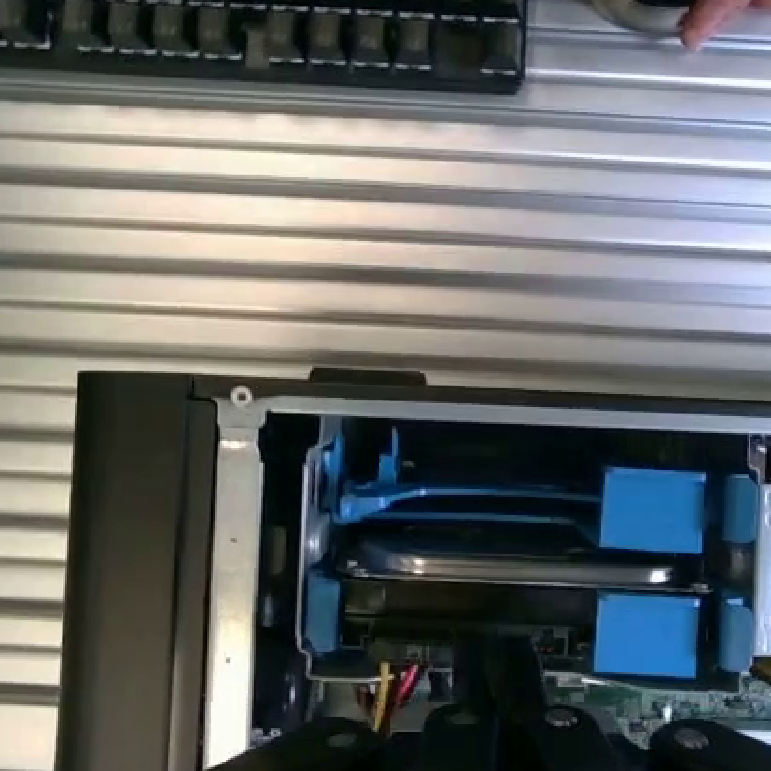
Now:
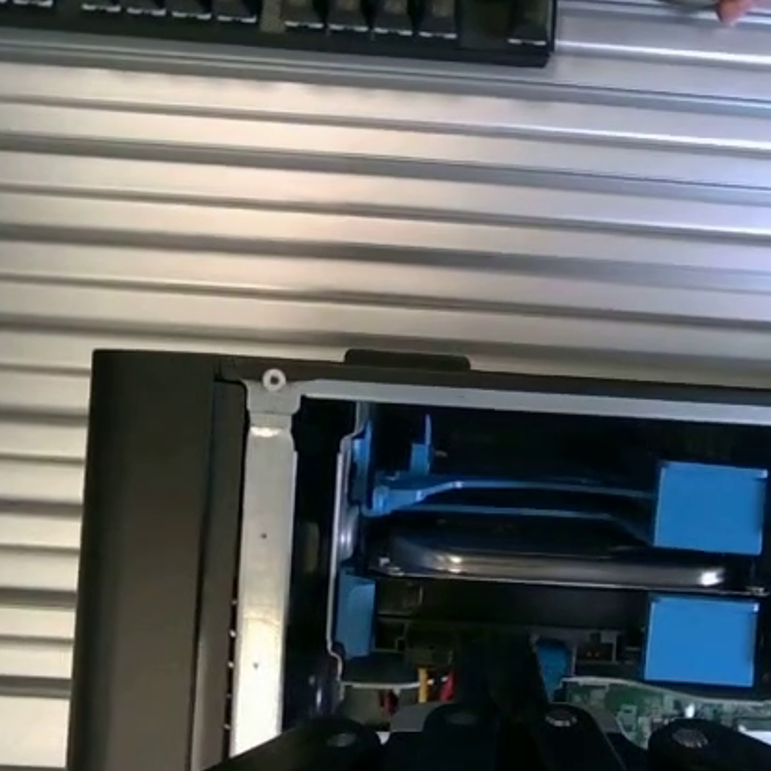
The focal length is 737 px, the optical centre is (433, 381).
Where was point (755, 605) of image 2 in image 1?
[696, 601]
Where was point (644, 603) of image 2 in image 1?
[594, 601]
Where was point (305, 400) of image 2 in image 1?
[270, 415]
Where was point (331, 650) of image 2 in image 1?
[300, 647]
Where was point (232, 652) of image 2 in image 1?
[205, 650]
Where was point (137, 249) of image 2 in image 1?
[132, 274]
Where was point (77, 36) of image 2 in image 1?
[74, 74]
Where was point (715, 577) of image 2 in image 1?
[663, 576]
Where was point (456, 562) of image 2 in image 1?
[419, 564]
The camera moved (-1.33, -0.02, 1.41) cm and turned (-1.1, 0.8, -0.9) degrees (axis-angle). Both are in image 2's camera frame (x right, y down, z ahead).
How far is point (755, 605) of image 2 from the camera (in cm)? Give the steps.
Match in image 1: (696, 601)
Lens distortion: small
Corrected for the turn = (696, 601) rotated by (1.1, -0.8, 0.9) degrees = (680, 589)
Parallax in x = 680 - 755 = -75 px
Pixels from centre = 680 - 433 = 247 px
Depth = (focal length · move right - pixels from centre · move ahead) / parallax = (737 · (-1.33) - 247 · 1.41) / (-75) = (-980.21 - 348.27) / (-75) = -1328.48 / (-75) = 17.7 cm
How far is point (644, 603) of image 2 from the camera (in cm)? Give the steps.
Match in image 1: (594, 601)
Lens distortion: small
Corrected for the turn = (594, 601) rotated by (1.1, -0.8, 0.9) degrees = (579, 587)
Parallax in x = 579 - 644 = -65 px
Pixels from centre = 579 - 433 = 146 px
Depth = (focal length · move right - pixels from centre · move ahead) / parallax = (737 · (-1.33) - 146 · 1.41) / (-65) = (-980.21 - 205.86) / (-65) = -1186.07 / (-65) = 18.2 cm
